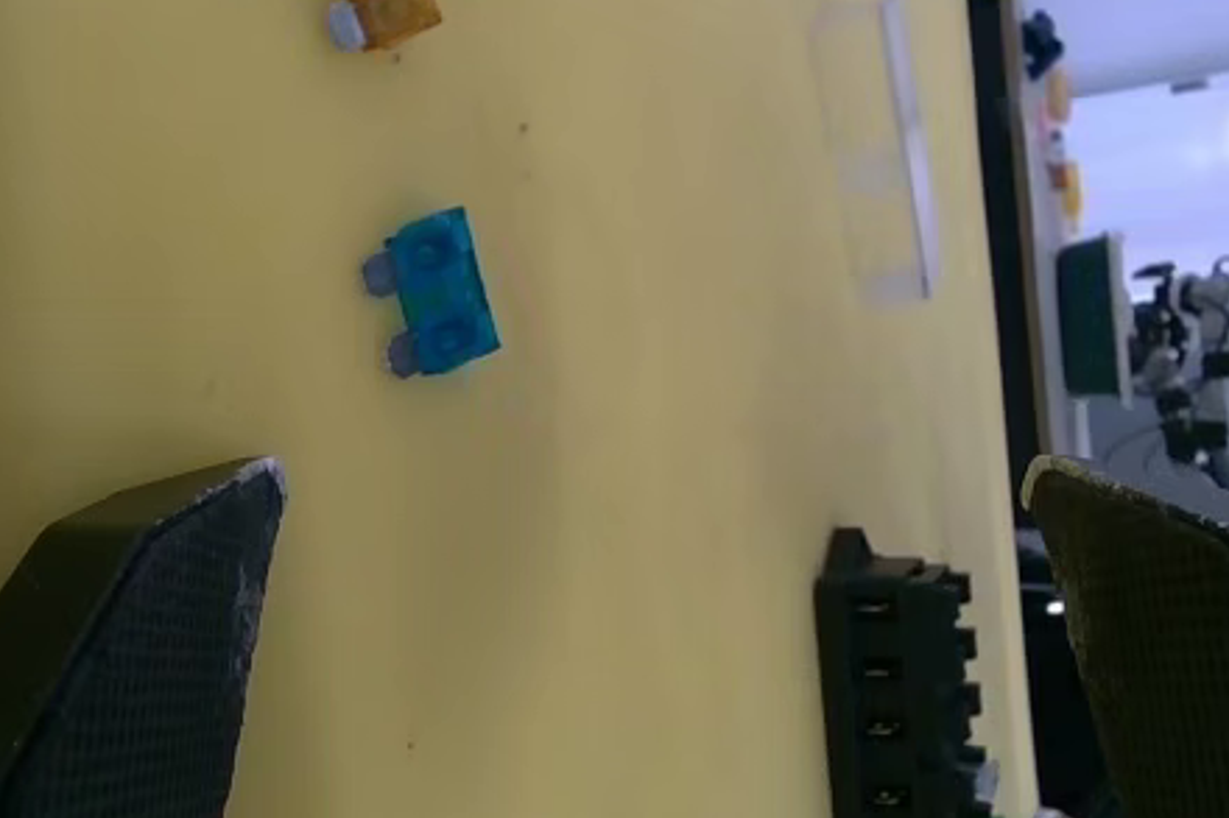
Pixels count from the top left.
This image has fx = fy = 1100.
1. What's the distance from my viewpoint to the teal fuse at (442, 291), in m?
approximately 0.126m
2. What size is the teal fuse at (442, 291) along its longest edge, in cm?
approximately 1.7cm
